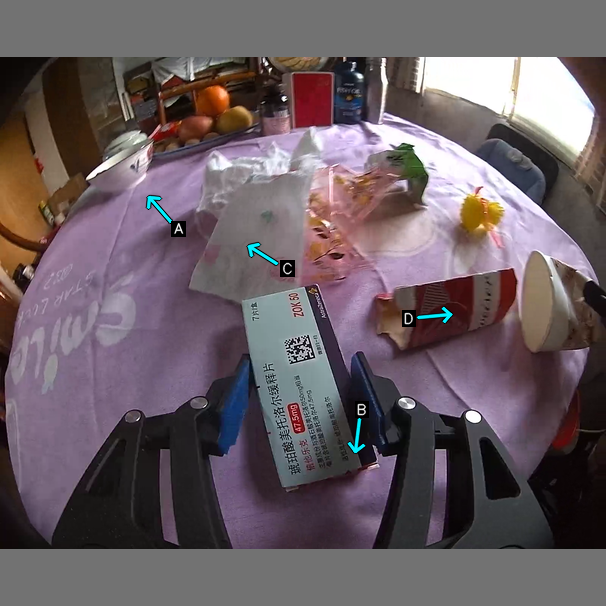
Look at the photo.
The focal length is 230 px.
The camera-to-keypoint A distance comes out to 0.26 metres.
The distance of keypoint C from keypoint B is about 0.13 metres.
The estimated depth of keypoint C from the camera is 0.15 metres.
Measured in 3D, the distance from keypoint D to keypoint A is 0.38 metres.
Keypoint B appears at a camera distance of 0.08 metres.
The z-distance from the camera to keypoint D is 0.12 metres.
